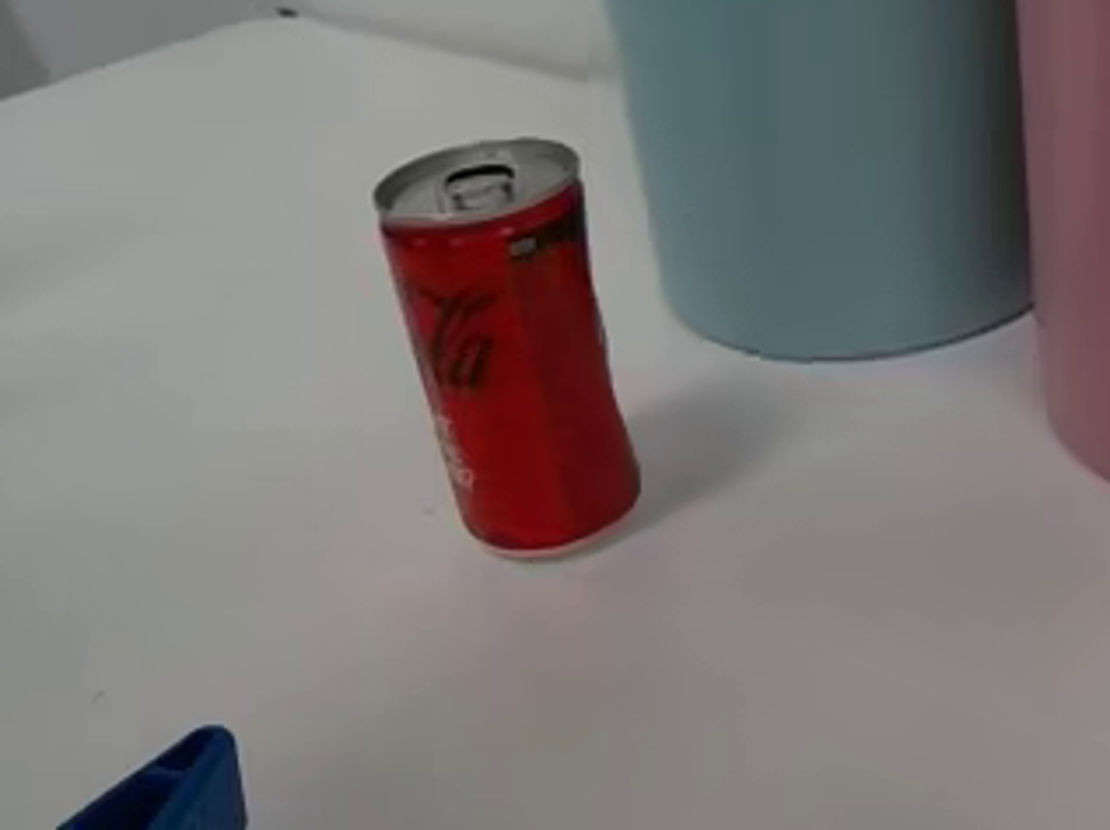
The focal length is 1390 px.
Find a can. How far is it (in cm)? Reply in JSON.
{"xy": [491, 271], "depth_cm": 32.8}
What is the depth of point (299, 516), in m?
0.407
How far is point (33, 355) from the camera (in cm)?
53.0
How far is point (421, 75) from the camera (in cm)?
78.3
